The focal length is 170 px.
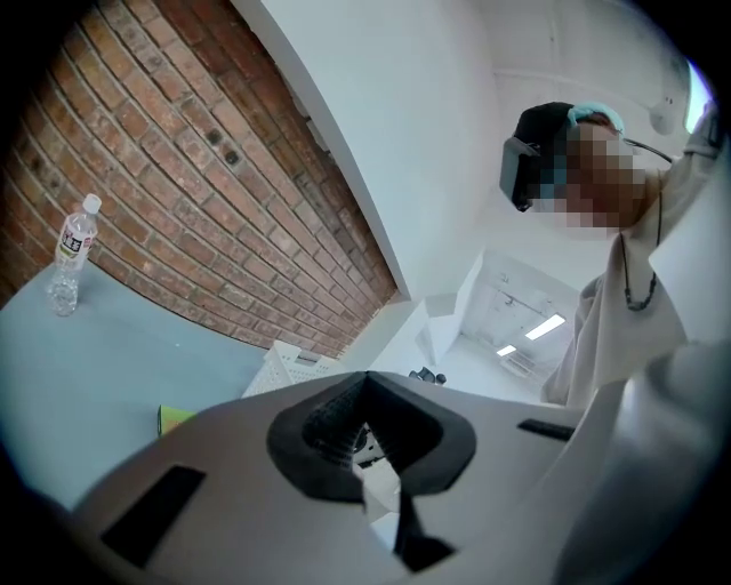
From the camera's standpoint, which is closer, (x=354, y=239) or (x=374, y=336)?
(x=354, y=239)

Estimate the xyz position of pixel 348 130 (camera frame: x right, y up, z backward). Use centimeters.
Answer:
(-4.4, 40.4, -34.6)

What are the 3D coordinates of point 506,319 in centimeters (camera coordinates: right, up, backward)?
(318.1, -68.9, -323.6)

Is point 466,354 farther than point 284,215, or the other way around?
point 466,354

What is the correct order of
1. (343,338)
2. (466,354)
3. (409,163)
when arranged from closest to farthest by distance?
(409,163)
(343,338)
(466,354)

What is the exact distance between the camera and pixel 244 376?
16.46 inches

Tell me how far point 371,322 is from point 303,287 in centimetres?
61.4

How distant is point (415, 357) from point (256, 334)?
2929 mm

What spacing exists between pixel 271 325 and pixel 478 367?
20.609 feet

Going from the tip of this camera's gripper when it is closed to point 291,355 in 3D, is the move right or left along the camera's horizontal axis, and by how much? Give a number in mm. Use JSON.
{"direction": "left", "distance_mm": 177}

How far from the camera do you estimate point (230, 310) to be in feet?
1.569

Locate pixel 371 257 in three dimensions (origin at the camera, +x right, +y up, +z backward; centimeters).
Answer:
(2.9, 15.8, -85.1)

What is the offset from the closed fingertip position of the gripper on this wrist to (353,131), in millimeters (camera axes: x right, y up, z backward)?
(-41, 462, -245)

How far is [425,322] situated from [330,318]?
0.873 metres

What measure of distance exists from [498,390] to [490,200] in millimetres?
5789

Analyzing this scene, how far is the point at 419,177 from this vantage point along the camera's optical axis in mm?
609

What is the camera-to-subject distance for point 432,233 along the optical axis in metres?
0.890

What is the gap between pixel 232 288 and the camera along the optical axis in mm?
459

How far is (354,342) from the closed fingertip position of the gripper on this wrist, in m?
1.057

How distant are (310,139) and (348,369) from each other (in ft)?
3.788

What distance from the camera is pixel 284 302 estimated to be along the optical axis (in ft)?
2.039

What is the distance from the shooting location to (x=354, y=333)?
3.537 ft

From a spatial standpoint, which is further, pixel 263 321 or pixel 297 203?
pixel 263 321

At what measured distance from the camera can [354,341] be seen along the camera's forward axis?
1.121 metres

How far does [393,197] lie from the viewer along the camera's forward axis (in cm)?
56.7

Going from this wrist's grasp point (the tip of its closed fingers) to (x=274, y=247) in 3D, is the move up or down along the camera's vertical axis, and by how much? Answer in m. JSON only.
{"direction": "up", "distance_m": 0.187}

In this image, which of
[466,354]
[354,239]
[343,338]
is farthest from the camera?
[466,354]
